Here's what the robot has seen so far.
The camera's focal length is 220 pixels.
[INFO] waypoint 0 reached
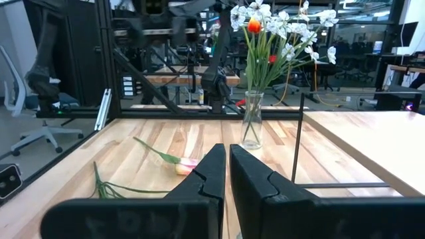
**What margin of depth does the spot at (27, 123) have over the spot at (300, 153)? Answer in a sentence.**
Compared with the spot at (300, 153), the spot at (27, 123) is farther from the lens by 234.8 centimeters.

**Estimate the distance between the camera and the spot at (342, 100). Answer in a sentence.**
Measured from the camera, the spot at (342, 100) is 364.6 centimeters away.

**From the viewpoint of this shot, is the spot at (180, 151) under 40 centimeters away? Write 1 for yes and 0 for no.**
0

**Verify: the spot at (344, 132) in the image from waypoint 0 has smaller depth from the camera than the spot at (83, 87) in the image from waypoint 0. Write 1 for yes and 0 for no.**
1

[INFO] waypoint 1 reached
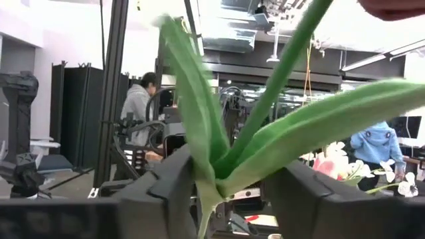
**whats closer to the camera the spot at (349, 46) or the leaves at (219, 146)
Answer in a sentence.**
The spot at (349, 46) and the leaves at (219, 146) differ in depth, and the closer of them is the leaves at (219, 146).

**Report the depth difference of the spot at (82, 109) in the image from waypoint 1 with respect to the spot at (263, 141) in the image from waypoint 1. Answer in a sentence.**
Measured from the camera, the spot at (82, 109) in the image from waypoint 1 sits behind the spot at (263, 141) in the image from waypoint 1 by 316.2 centimeters.

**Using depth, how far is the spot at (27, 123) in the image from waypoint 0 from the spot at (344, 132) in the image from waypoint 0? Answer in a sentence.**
As the crow flies, the spot at (27, 123) in the image from waypoint 0 to the spot at (344, 132) in the image from waypoint 0 is 372.5 centimeters.

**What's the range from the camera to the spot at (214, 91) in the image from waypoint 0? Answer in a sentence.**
Looking through the camera, the spot at (214, 91) in the image from waypoint 0 is about 74.6 centimeters away.

